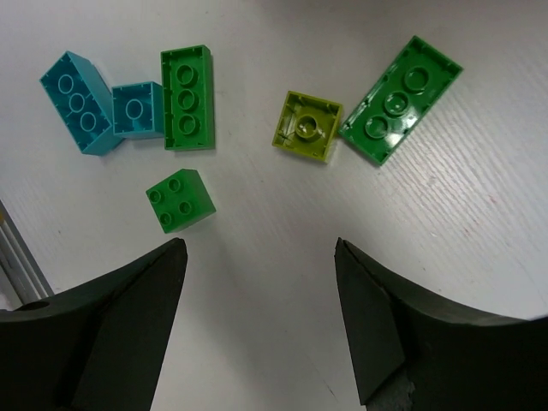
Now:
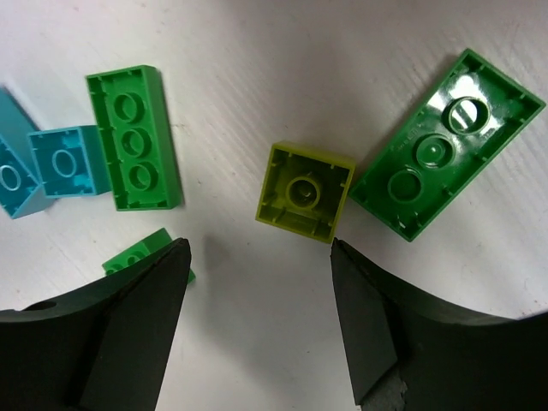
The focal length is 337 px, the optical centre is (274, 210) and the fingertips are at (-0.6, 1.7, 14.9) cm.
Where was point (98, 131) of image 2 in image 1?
[163, 89]
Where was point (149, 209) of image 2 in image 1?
[190, 148]
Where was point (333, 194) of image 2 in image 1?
[327, 125]
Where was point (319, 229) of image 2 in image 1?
[317, 150]
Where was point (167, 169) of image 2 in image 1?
[208, 118]
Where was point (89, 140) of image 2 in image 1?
[156, 94]
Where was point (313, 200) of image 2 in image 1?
[313, 131]
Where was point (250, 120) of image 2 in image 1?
[271, 88]
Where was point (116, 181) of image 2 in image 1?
[168, 127]
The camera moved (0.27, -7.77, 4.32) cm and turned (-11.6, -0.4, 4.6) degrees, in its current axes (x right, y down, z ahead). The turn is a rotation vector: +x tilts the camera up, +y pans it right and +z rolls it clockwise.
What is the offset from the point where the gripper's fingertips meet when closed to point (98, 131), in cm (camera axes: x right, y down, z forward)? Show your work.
Match in image 1: (163, 89)
Lens distortion: small
With the camera's turn undone = (163, 89) rotated by (11.6, 0.4, -4.6) degrees = (142, 16)
Disparity in y = 16 - 131 = -115 px
Pixels from centre = 16 - 210 = -194 px
Depth = (focal length * move down - pixels from centre * move ahead) / disparity = (337 * (-7.77) - (-194) * 4.32) / (-115) = (-2618.49 - (-838.08)) / (-115) = -1780.41 / (-115) = 15.5 cm
Right of the camera = (x - centre x) * depth / focal length = (98 - 274) * 15.5 / 337 = -8.1 cm
Down from the camera = (y - centre y) * depth / focal length = (131 - 210) * 15.5 / 337 = -3.6 cm
From the fingertips = (right, down, depth) - fingertips = (-8.1, -3.6, 15.5) - (-0.6, 1.7, 14.9) = (-7.5, -5.3, 0.6) cm
Would the fingertips close on that exact spot? no
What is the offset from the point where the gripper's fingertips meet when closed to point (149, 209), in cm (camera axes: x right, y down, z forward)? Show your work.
Match in image 1: (190, 148)
Lens distortion: small
With the camera's turn undone = (190, 148) rotated by (11.6, 0.4, -4.6) degrees = (180, 81)
Disparity in y = 81 - 209 = -128 px
Pixels from centre = 81 - 210 = -129 px
Depth = (focal length * move down - pixels from centre * move ahead) / disparity = (337 * (-7.77) - (-129) * 4.32) / (-128) = (-2618.49 - (-557.28)) / (-128) = -2061.21 / (-128) = 16.1 cm
Right of the camera = (x - centre x) * depth / focal length = (149 - 274) * 16.1 / 337 = -6.0 cm
Down from the camera = (y - centre y) * depth / focal length = (209 - 210) * 16.1 / 337 = 0.0 cm
From the fingertips = (right, down, depth) - fingertips = (-6.0, 0.0, 16.1) - (-0.6, 1.7, 14.9) = (-5.4, -1.7, 1.2) cm
Would the fingertips close on that exact spot? no
